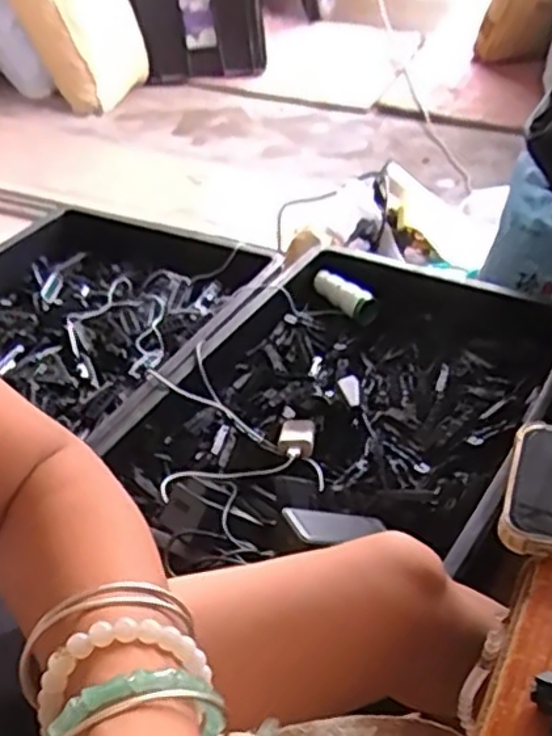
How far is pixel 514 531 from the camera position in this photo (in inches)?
12.78

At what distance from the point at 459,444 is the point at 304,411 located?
7.52 inches

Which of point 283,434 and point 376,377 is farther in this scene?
point 376,377

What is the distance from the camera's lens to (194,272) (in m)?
1.197

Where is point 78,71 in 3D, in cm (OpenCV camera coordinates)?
(-57.4, -83.1, 254.0)

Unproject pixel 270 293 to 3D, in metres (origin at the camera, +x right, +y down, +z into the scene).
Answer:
(-0.003, -0.089, 1.082)

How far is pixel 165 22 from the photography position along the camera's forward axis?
2.743 m

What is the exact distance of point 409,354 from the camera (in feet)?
3.386

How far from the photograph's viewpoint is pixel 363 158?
89.29 inches

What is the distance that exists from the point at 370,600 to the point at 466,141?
2.143 meters

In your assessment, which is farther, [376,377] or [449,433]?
[376,377]

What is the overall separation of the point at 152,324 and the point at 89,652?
894 millimetres

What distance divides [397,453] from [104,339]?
0.442 m

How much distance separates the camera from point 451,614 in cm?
43.7

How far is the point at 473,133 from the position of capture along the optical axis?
7.815 ft

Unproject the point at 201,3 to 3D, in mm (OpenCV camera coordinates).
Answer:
(-216, -1074, 2673)

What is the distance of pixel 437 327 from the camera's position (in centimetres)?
109.9

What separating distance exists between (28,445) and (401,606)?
0.232 meters

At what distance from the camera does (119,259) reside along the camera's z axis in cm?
125.9

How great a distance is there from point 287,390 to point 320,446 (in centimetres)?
10.4
